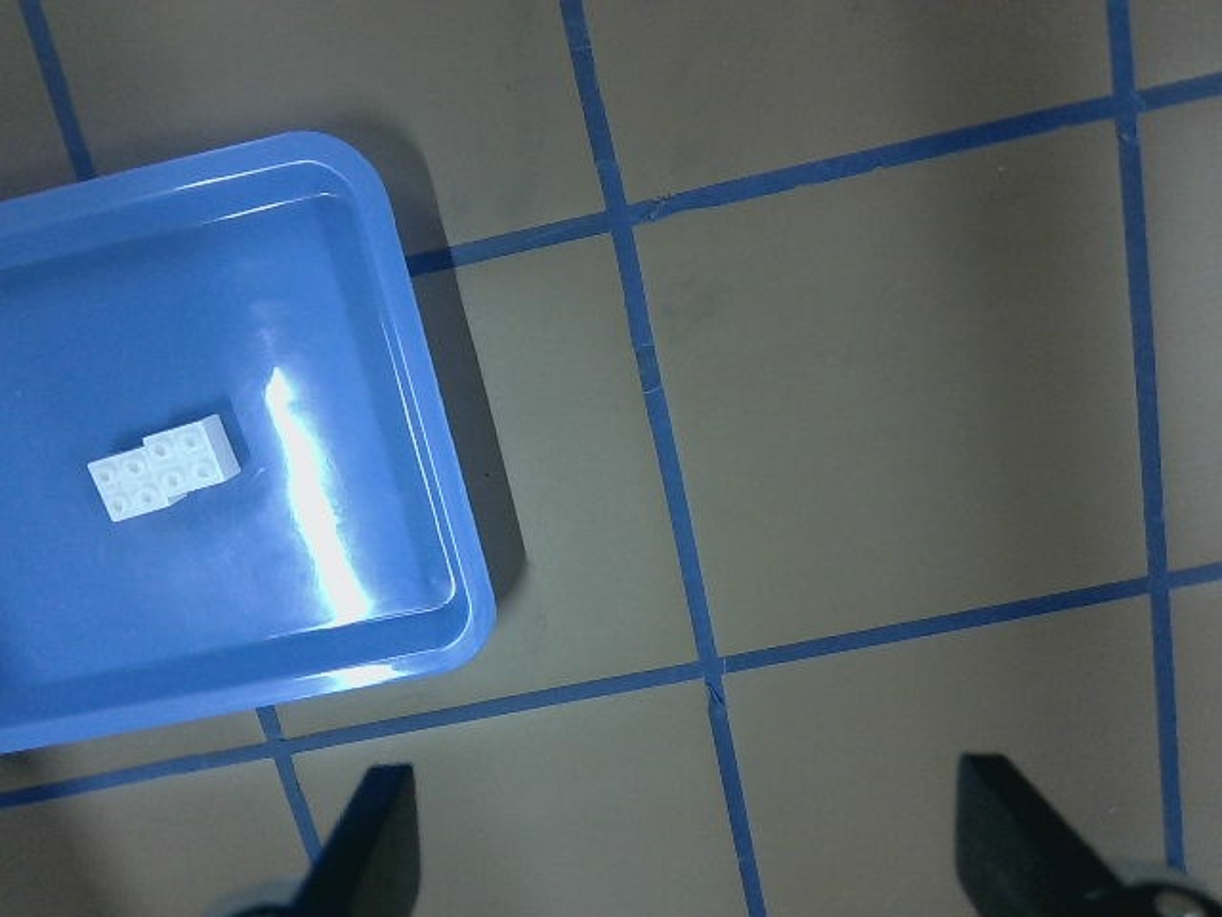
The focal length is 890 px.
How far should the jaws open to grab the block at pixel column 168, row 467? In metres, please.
Around 0.033 m, I'd say.

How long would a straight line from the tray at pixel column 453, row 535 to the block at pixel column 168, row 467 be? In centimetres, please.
Roughly 14.5 cm.

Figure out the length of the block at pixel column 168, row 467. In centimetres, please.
It measures roughly 6.8 cm.

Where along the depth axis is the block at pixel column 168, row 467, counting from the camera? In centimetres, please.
Approximately 43.8 cm.

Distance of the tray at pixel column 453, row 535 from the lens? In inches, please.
It's about 17.1 in away.

